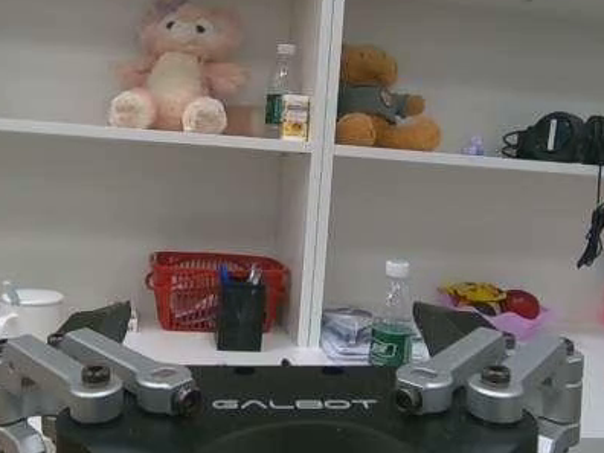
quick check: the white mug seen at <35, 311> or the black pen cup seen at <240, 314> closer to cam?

white mug

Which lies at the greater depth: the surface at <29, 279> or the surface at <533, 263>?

surface at <533, 263>

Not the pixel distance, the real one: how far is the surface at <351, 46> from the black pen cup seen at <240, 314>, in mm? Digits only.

574

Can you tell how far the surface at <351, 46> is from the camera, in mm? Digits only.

1175

